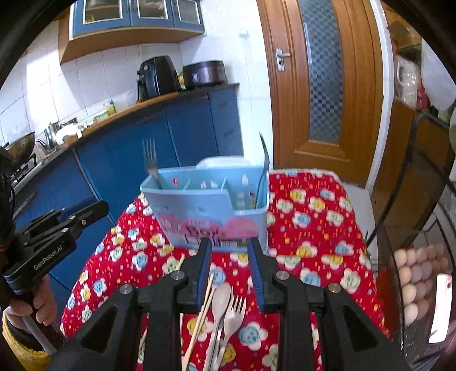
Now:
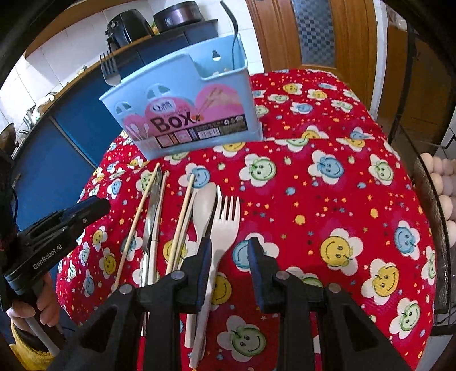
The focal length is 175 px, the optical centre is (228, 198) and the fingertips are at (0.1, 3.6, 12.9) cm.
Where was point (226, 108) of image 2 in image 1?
[246, 232]
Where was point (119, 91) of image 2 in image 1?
[162, 195]
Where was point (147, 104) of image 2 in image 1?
[186, 218]
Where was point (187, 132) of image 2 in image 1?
[212, 240]
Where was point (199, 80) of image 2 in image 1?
[232, 213]
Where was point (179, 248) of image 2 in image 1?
[201, 325]
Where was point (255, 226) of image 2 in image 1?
[255, 318]
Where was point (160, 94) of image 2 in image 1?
[198, 212]
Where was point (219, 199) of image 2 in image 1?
[232, 297]
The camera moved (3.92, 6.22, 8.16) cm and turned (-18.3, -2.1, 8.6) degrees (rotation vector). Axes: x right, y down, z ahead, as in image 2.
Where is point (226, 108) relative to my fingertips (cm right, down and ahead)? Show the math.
In image 1: (246, 232)
Lens distortion: too large to triangulate
Depth ≈ 17.6 cm
Right of the camera ≈ -0.3 cm
Down from the camera ≈ -9.9 cm
From the fingertips = (right, down, depth) - fingertips = (-0.3, -9.9, 17.6) - (0.1, 3.6, 12.9) = (-0.4, -13.5, 4.7) cm
Is that point where the fingertips would close? no
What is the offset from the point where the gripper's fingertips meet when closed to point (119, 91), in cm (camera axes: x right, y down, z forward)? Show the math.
In image 1: (162, 195)
Lens distortion: too large to triangulate
Depth ≈ 14.9 cm
Right of the camera ≈ -13.0 cm
Down from the camera ≈ -12.7 cm
From the fingertips = (right, down, depth) - fingertips = (-13.0, -12.7, 14.9) - (0.1, 3.6, 12.9) = (-13.1, -16.3, 2.0) cm
Is that point where the fingertips would close? no
